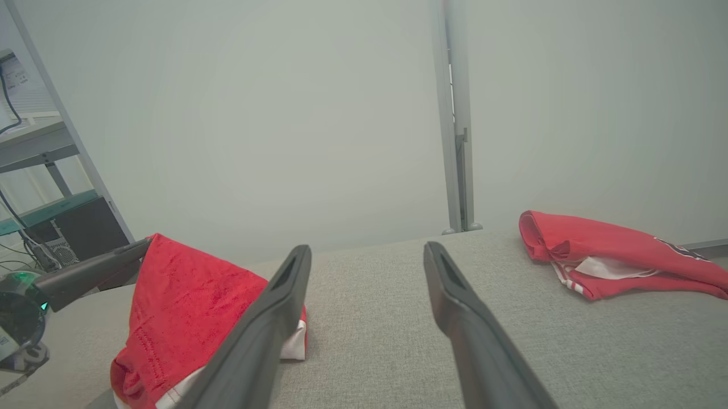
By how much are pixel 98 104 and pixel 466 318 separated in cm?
99.8

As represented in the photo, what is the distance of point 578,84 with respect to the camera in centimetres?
61.4

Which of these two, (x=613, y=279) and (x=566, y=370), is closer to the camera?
(x=566, y=370)

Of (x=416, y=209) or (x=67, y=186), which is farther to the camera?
(x=67, y=186)

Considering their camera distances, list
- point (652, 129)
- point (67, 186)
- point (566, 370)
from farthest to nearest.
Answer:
point (67, 186) → point (652, 129) → point (566, 370)

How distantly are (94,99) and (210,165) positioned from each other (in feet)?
1.08

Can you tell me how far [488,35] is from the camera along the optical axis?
1.953ft

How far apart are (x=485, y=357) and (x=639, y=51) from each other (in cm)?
86.6

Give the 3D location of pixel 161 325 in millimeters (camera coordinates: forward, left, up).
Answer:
(209, 152, -75)

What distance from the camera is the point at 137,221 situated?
0.83m

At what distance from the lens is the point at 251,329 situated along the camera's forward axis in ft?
0.23

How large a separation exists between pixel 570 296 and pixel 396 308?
18.3 cm

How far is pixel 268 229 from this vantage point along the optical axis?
809 mm

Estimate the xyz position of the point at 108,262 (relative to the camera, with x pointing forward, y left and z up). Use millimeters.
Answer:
(220, 205, -28)

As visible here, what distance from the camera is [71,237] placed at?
1246 mm

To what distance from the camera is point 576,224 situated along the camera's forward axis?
1.177 ft

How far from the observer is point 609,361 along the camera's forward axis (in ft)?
0.72
